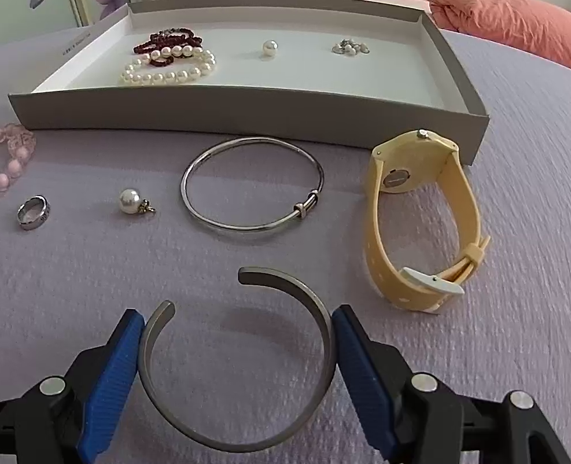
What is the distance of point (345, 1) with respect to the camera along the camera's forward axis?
0.981ft

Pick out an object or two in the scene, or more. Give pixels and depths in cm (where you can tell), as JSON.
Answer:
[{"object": "dark red bead strand", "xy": [168, 39]}, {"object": "loose pearl", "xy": [130, 201], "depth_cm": 16.2}, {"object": "grey open cuff bangle", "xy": [237, 444]}, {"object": "yellow watch", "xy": [419, 218], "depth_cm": 16.8}, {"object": "silver ring", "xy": [32, 213]}, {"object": "pearl strand", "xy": [170, 70]}]

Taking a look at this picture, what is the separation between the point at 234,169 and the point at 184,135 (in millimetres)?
47

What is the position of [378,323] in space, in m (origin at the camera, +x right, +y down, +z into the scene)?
(0.037, 0.036, 0.135)

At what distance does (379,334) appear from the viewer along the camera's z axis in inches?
5.20

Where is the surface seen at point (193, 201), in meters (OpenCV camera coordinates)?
(-0.046, -0.015, 0.173)

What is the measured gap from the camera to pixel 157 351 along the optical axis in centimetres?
12.5

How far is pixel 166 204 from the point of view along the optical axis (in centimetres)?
17.1

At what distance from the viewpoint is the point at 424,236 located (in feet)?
0.528

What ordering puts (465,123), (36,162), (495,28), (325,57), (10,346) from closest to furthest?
(10,346), (465,123), (36,162), (325,57), (495,28)

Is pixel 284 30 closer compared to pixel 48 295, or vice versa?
pixel 48 295

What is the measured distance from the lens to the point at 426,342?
13.0 centimetres

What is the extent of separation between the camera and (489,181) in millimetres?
186

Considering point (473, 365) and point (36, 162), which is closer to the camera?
point (473, 365)

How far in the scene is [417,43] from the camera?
0.970 ft

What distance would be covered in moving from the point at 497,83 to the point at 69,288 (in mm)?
362

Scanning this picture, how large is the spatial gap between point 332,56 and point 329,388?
0.254m

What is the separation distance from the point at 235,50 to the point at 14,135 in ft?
0.655
